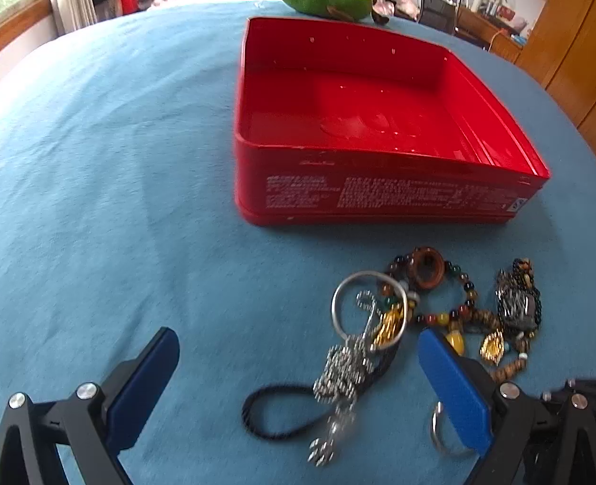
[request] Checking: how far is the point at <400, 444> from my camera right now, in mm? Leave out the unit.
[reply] 137
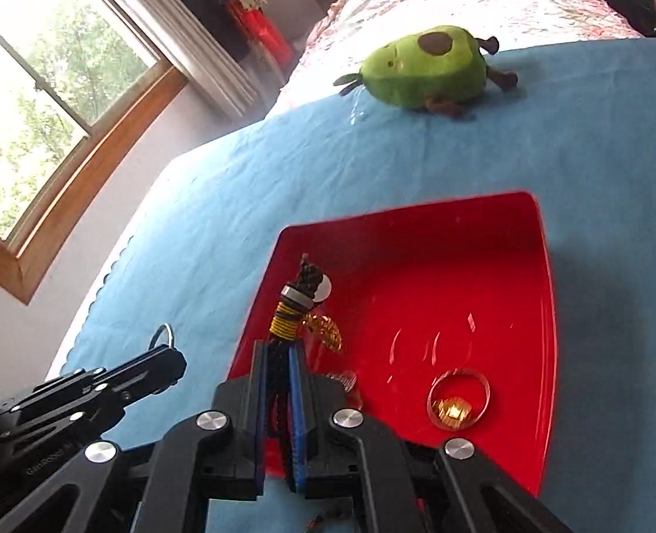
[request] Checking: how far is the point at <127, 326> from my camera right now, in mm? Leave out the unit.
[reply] 543
